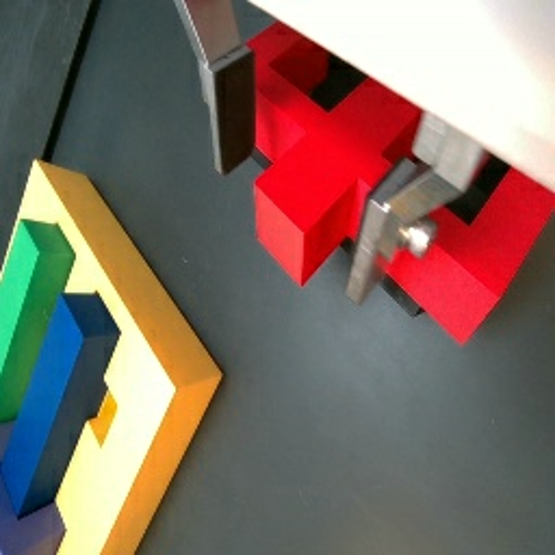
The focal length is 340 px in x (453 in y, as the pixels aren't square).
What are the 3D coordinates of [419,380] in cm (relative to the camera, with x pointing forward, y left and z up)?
(19.9, -8.8, -4.5)

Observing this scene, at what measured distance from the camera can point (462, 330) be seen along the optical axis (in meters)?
0.14

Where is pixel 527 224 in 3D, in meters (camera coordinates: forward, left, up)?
(0.134, -0.102, 0.017)

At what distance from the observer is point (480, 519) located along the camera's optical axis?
0.600 feet

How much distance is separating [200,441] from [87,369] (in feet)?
0.32

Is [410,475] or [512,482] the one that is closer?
[512,482]

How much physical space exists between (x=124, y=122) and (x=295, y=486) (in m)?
0.29

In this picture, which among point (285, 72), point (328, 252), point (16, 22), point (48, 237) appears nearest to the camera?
point (328, 252)

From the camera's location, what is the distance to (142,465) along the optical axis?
235 millimetres

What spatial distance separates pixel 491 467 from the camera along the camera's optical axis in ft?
0.59

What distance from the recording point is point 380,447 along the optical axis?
20.9cm

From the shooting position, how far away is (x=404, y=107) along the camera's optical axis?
0.541 feet

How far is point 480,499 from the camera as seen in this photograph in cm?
18.3

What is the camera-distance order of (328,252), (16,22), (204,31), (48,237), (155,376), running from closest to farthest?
(204,31), (328,252), (155,376), (48,237), (16,22)

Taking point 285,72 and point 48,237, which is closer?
point 285,72

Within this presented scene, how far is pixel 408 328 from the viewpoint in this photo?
20.3 centimetres

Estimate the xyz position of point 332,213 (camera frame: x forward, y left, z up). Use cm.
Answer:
(14.5, -2.6, 2.1)

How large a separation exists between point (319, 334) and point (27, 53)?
380mm

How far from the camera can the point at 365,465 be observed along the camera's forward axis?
0.701 ft

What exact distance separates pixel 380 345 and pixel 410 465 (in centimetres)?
5.5

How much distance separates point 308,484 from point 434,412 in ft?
0.30

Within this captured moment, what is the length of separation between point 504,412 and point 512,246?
3.37 inches

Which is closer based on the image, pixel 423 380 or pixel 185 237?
pixel 423 380
